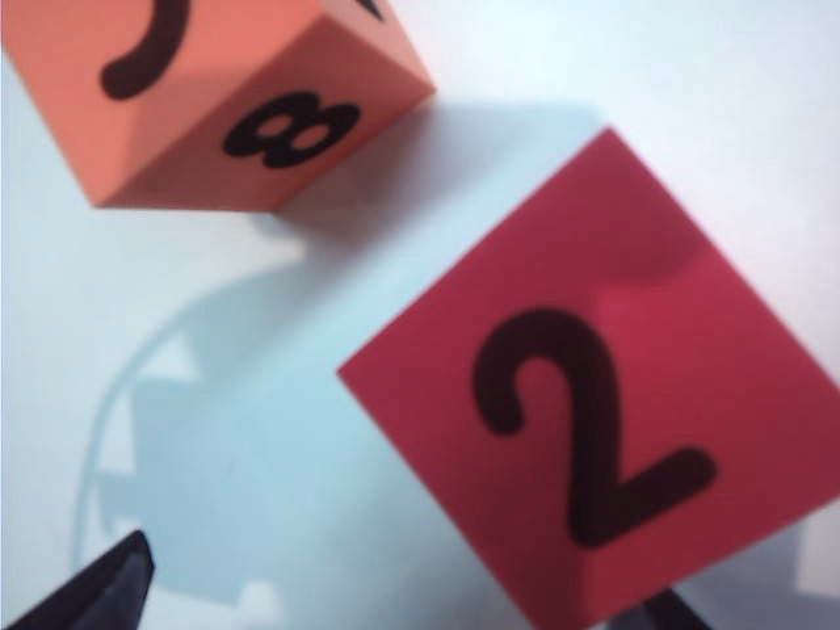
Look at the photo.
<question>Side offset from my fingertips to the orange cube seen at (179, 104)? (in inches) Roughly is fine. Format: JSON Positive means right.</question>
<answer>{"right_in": -1}</answer>
